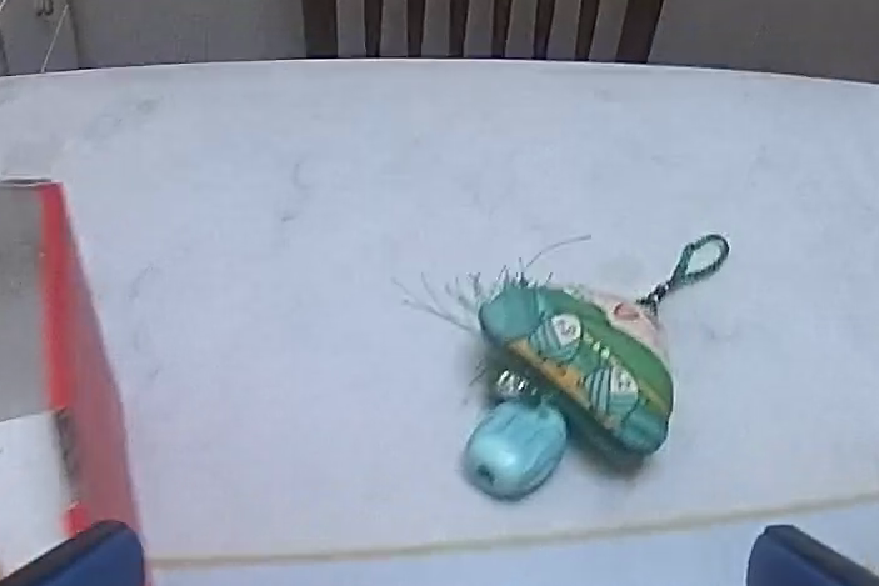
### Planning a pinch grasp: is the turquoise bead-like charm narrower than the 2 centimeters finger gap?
no

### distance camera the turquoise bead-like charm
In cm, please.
I'd estimate 31.8 centimeters.

